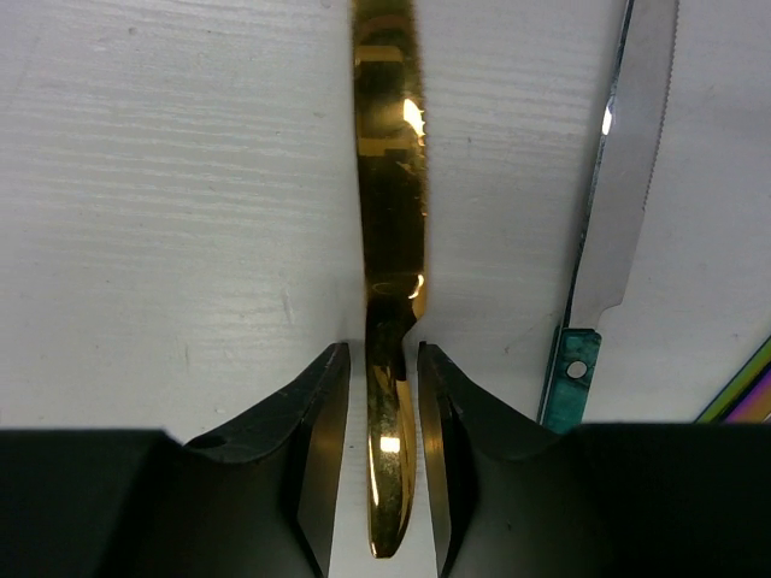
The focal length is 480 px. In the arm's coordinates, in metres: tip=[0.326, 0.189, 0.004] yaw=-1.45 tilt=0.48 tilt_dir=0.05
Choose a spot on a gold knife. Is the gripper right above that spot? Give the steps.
Gold knife: pixel (390, 218)
Going straight down, the gripper lands at: (381, 353)
Error right in the picture ≈ 0.003 m
Error up in the picture ≈ 0.043 m
Picture right, in the arm's axes = (cos(yaw), sin(yaw)) = (cos(-1.45), sin(-1.45)) = (0.121, -0.993)
Picture up, in the arm's axes = (-sin(yaw), cos(yaw)) = (0.993, 0.121)
Move = error right × picture right + error up × picture up = 0.003 × (0.121, -0.993) + 0.043 × (0.993, 0.121) = (0.043, 0.002) m
Target = tip + move = (0.326, 0.189) + (0.043, 0.002) = (0.369, 0.191) m
Length of the move = √(0.043² + 0.002²) = 0.043 m
Lined up (within 0.02 m)? 0.043 ≥ 0.02, so no
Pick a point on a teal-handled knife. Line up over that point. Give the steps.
Teal-handled knife: pixel (619, 181)
Going straight down, the gripper lands at: (381, 353)
Error right in the picture ≈ 0.068 m
Error up in the picture ≈ 0.052 m
Picture right, in the arm's axes = (cos(yaw), sin(yaw)) = (cos(-1.45), sin(-1.45)) = (0.121, -0.993)
Picture up, in the arm's axes = (-sin(yaw), cos(yaw)) = (0.993, 0.121)
Move = error right × picture right + error up × picture up = 0.068 × (0.121, -0.993) + 0.052 × (0.993, 0.121) = (0.060, -0.061) m
Target = tip + move = (0.326, 0.189) + (0.060, -0.061) = (0.386, 0.128) m
Length of the move = √(0.060² + (-0.061)²) = 0.086 m
Lined up before moving (within 0.02 m)? 0.086 ≥ 0.02, so no
